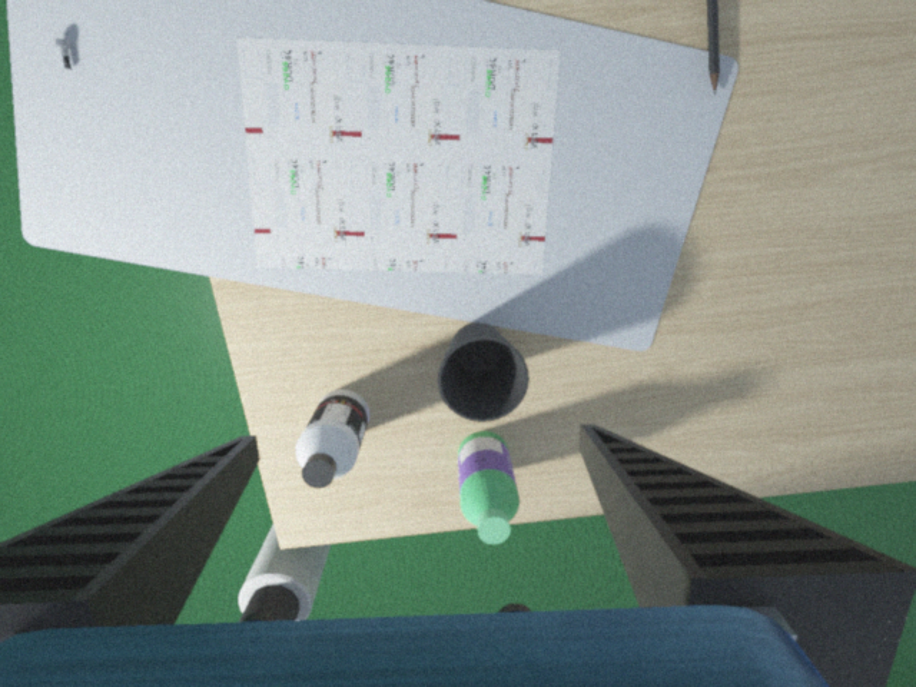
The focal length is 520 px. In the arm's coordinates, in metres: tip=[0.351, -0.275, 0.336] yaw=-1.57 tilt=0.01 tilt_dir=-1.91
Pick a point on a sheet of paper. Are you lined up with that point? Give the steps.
Sheet of paper: pixel (398, 155)
Spot straight below the gripper: (437, 244)
Gap right in the picture ≈ -0.034 m
Gap up in the picture ≈ 0.088 m
Picture right, in the arm's axes = (cos(yaw), sin(yaw)) = (cos(-1.57), sin(-1.57)) = (0.001, -1.000)
Picture up, in the arm's axes = (-sin(yaw), cos(yaw)) = (1.000, 0.001)
Move = gap right · picture right + gap up · picture up = -0.034 · (0.001, -1.000) + 0.088 · (1.000, 0.001) = (0.088, 0.034) m
New position = tip + move = (0.351, -0.275) + (0.088, 0.034) = (0.439, -0.241) m
Length of the move = √(0.088² + 0.034²) = 0.094 m
Lined up (within 0.02 m)? 0.094 ≥ 0.02, so no
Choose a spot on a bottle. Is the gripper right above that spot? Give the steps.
Bottle: pixel (332, 438)
Spot straight below the gripper: (437, 244)
Gap right in the picture ≈ -0.105 m
Gap up in the picture ≈ -0.167 m
Picture right, in the arm's axes = (cos(yaw), sin(yaw)) = (cos(-1.57), sin(-1.57)) = (0.001, -1.000)
Picture up, in the arm's axes = (-sin(yaw), cos(yaw)) = (1.000, 0.001)
Move = gap right · picture right + gap up · picture up = -0.105 · (0.001, -1.000) + (-0.167) · (1.000, 0.001) = (-0.167, 0.105) m
New position = tip + move = (0.351, -0.275) + (-0.167, 0.105) = (0.184, -0.170) m
Length of the move = √((-0.167)² + 0.105²) = 0.197 m
Lined up (within 0.02 m)? 0.197 ≥ 0.02, so no
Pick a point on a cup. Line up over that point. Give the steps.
Cup: pixel (483, 374)
Spot straight below the gripper: (437, 244)
Gap right in the picture ≈ 0.044 m
Gap up in the picture ≈ -0.141 m
Picture right, in the arm's axes = (cos(yaw), sin(yaw)) = (cos(-1.57), sin(-1.57)) = (0.001, -1.000)
Picture up, in the arm's axes = (-sin(yaw), cos(yaw)) = (1.000, 0.001)
Move = gap right · picture right + gap up · picture up = 0.044 · (0.001, -1.000) + (-0.141) · (1.000, 0.001) = (-0.141, -0.044) m
New position = tip + move = (0.351, -0.275) + (-0.141, -0.044) = (0.210, -0.319) m
Length of the move = √((-0.141)² + (-0.044)²) = 0.148 m
Lined up already (within 0.02 m)? 0.148 ≥ 0.02, so no
